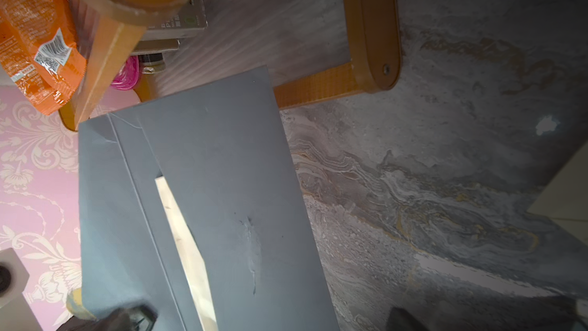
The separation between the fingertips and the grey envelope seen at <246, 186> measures 88 mm.
